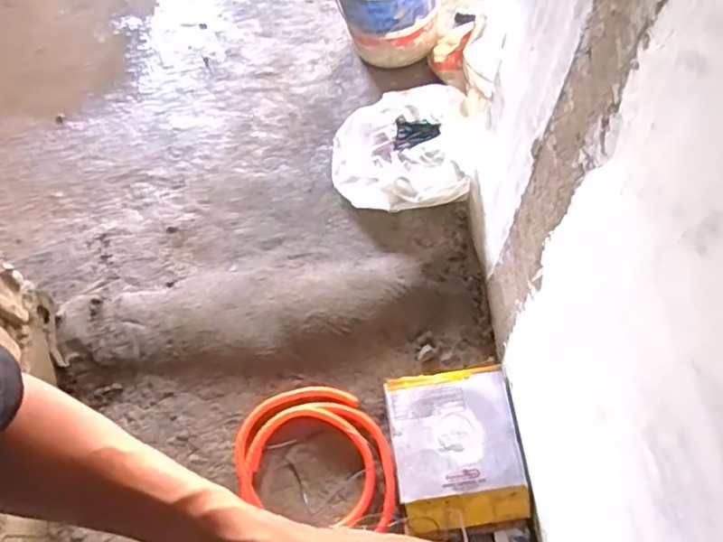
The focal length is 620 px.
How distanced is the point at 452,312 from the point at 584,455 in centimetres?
40.1

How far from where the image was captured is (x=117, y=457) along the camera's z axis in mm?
355

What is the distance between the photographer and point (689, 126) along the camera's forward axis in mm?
523

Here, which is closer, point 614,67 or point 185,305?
point 614,67

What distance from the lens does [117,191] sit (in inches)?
63.55

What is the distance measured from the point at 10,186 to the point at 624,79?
1.57 meters

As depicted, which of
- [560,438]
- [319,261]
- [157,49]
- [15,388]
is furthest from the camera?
[157,49]

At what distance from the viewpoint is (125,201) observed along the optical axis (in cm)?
161.4

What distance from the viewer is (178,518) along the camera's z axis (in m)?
0.34

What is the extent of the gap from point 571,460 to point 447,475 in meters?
0.24

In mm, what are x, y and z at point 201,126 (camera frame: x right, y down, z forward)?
(-441, -398, 1692)

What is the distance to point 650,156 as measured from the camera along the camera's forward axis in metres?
0.60

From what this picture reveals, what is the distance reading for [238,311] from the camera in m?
1.41

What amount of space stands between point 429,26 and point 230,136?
594 mm

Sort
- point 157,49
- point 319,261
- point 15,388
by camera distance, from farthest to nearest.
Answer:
1. point 157,49
2. point 319,261
3. point 15,388

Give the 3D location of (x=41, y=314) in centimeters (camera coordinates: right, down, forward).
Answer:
(-70.9, 9.7, 136.3)

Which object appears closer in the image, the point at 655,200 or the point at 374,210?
the point at 655,200

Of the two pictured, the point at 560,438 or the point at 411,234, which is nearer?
the point at 560,438

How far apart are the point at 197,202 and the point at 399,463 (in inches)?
32.81

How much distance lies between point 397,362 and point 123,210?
0.81m

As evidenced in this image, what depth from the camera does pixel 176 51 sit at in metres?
1.76

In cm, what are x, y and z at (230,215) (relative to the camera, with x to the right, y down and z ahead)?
(-33.0, -14.0, 155.7)

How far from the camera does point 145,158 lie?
162.1 cm
